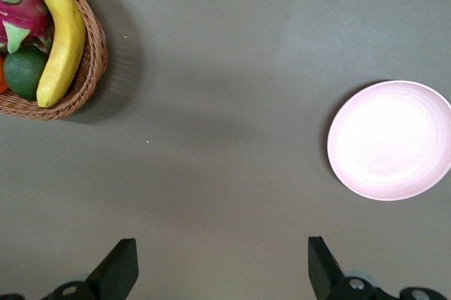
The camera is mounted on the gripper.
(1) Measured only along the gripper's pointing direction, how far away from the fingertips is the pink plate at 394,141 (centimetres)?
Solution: Roughly 29.9 cm.
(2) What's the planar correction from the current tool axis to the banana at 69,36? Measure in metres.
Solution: It's 0.248 m left and 0.180 m up.
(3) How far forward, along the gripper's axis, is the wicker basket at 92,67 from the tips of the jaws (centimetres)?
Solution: 28.9 cm.
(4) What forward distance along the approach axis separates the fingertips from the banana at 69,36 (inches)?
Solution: Still 11.7 in.
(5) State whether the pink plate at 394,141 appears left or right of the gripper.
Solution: Hmm, right.
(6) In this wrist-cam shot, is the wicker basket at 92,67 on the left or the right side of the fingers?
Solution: From what I can see, left.
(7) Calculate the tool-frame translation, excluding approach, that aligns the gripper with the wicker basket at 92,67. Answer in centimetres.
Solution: Move 21.1 cm left and 13.1 cm up.
